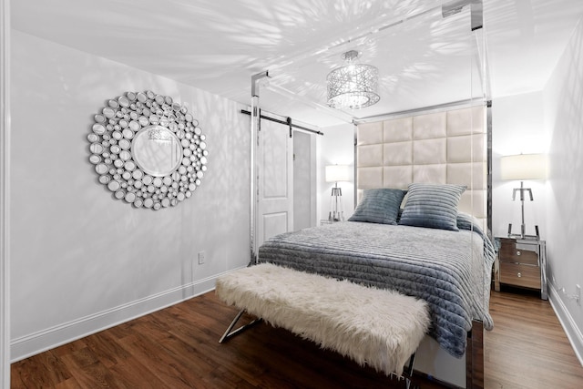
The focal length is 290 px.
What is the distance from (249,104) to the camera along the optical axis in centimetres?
356

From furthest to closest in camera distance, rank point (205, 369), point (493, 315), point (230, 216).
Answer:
point (230, 216), point (493, 315), point (205, 369)

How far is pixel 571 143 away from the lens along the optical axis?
6.81 ft

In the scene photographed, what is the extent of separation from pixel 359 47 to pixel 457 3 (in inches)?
25.7

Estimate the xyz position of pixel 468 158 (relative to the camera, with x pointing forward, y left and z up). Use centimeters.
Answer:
(303, -185, 37)

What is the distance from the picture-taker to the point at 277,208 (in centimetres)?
402

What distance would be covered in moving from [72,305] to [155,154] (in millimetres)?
1346

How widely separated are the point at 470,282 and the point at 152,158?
2.61 m

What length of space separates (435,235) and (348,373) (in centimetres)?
131

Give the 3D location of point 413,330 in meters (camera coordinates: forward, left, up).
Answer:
(1.34, -0.56, -0.63)

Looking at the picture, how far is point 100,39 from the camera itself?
2.06 m

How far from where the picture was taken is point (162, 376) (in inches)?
67.7

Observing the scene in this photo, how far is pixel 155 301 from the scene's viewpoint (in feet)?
8.79

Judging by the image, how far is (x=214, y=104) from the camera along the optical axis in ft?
10.5

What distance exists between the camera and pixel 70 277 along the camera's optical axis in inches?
85.0

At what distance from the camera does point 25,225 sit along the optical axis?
1955 mm

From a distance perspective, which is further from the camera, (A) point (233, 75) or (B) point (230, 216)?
(B) point (230, 216)

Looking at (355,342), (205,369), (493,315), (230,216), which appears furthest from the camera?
(230,216)

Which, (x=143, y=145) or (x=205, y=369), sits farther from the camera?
(x=143, y=145)

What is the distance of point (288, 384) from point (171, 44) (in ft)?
7.87

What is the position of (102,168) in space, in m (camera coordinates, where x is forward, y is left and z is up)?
(2.29, 1.50, 0.20)

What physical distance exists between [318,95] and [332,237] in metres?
1.70
